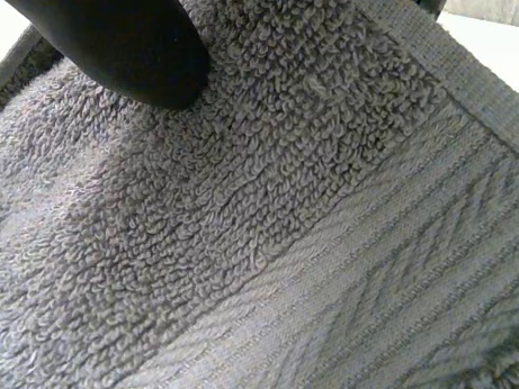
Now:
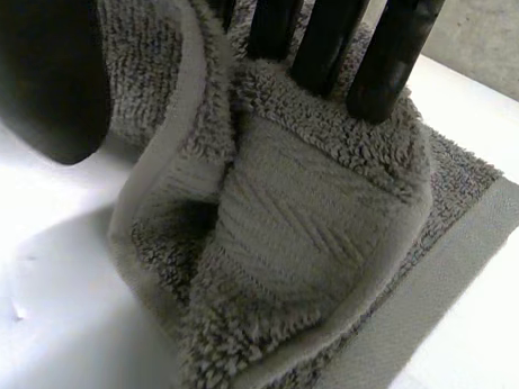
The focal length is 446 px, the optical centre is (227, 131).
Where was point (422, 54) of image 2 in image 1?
out of view
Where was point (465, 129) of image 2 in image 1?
out of view
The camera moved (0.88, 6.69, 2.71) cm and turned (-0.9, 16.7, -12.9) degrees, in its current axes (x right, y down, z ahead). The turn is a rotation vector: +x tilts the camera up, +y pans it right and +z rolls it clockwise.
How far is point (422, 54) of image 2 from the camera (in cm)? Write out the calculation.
Same point in image 1: out of view, so can't triangulate
Estimated depth ≈ 61.8 cm
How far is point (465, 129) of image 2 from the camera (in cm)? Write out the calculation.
Same point in image 1: out of view, so can't triangulate
Estimated depth ≈ 40.0 cm
